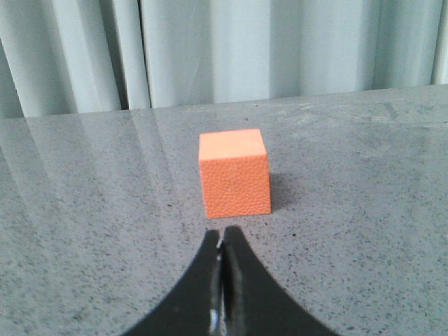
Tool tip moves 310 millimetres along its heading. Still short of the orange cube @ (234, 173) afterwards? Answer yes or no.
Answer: no
